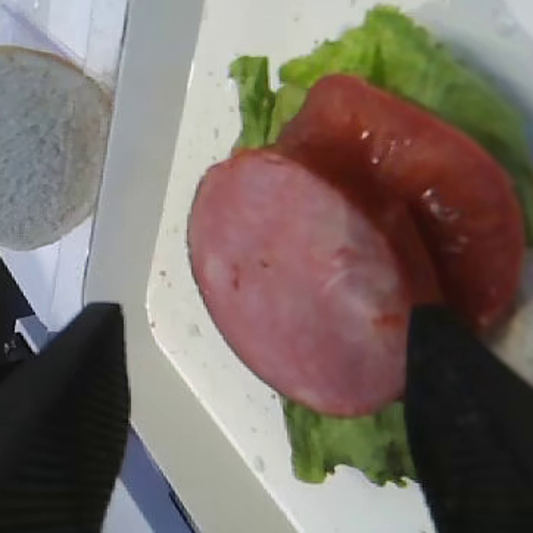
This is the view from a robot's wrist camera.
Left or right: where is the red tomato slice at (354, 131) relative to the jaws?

right

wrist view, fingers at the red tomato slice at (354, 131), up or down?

up

